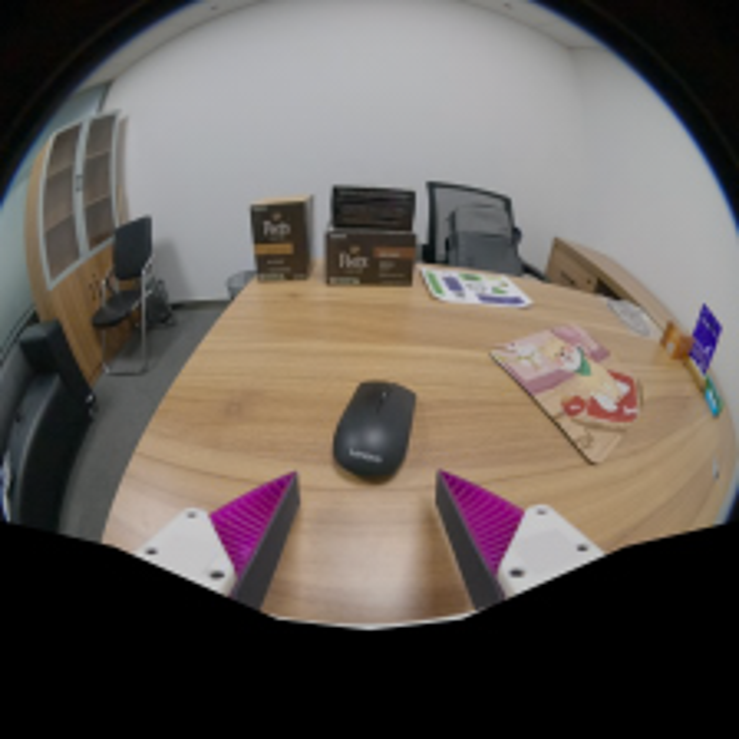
closer one (the spot at [480, 338], the spot at [199, 361]): The spot at [199, 361].
viewer distance to the spot at [212, 486]: 19.9 cm.
the spot at [239, 542] camera distance: 8.5 cm.
front-most of the spot at [572, 400], the spot at [216, 252]: The spot at [572, 400].
the spot at [179, 334] camera distance: 159.4 cm.
distance between the spot at [199, 361] and the spot at [179, 334]: 166.2 cm.
the spot at [572, 400] → the spot at [480, 338] length: 15.4 cm.
measured distance the spot at [239, 542] to the spot at [216, 252]: 195.8 cm.
